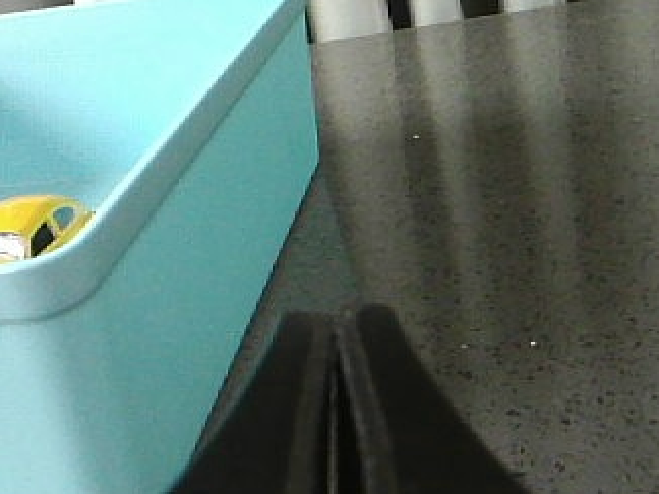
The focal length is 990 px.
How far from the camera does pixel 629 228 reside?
0.414 meters

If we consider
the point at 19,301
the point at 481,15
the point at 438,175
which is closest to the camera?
the point at 19,301

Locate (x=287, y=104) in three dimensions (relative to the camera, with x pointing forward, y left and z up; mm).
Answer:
(464, 20, 67)

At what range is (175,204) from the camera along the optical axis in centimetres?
31.2

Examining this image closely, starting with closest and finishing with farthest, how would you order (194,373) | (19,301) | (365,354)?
(365,354) → (19,301) → (194,373)

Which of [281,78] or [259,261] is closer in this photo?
[259,261]

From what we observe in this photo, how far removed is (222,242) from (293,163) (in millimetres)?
125

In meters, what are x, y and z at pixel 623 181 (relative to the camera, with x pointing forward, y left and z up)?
(0.456, -0.135, 0.030)

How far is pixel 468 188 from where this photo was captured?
1.586 ft

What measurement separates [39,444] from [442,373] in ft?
0.466

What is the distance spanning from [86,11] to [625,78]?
0.312m

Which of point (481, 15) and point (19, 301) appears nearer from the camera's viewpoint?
point (19, 301)

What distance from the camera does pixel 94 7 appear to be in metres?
0.533

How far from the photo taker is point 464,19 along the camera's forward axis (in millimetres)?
761

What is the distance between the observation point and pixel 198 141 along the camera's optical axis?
330 mm

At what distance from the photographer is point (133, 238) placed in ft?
0.902

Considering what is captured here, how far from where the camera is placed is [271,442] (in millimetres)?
86

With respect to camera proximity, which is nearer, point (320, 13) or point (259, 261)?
point (259, 261)

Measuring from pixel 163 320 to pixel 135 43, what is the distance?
0.278m

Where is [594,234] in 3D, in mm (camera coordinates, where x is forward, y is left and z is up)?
(417, -111, 5)

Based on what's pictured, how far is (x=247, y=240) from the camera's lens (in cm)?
39.5

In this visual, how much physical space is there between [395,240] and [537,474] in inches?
6.57

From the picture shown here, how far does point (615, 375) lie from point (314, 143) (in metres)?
0.242
